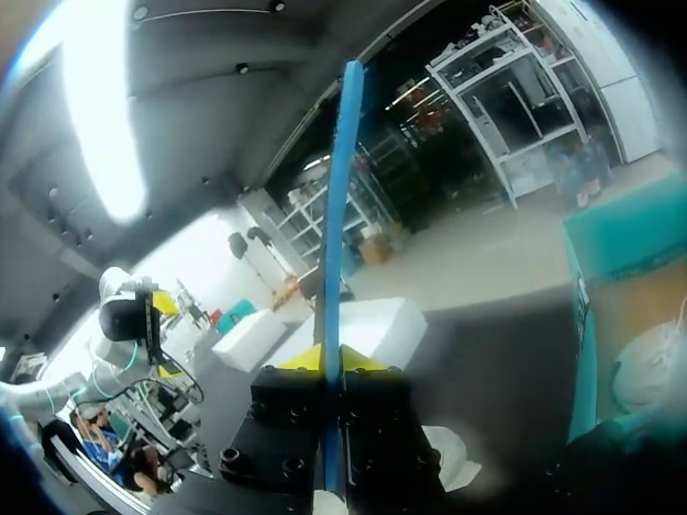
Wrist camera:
Is the distance from the camera to the point at (400, 161) greater than the distance to the point at (224, 243)?
No
Can you tell how far the point at (309, 147) is from the camera (m)? Tell me briefly.
The depth is 4.38m.
How much distance separates the camera from the point at (232, 136) (m)? Tell me briefly.
3.29m.
Is it the point at (407, 279) or the point at (176, 332) that's closer to the camera? Tell me briefly.
the point at (407, 279)
depth of the point at (305, 290)
I need it in m. Tell me briefly.
1.71m or so.
Compute the norm of the vector from the point at (232, 136) to the point at (309, 147). I need it in m. Tell me briefly.
The distance is about 1.64m.
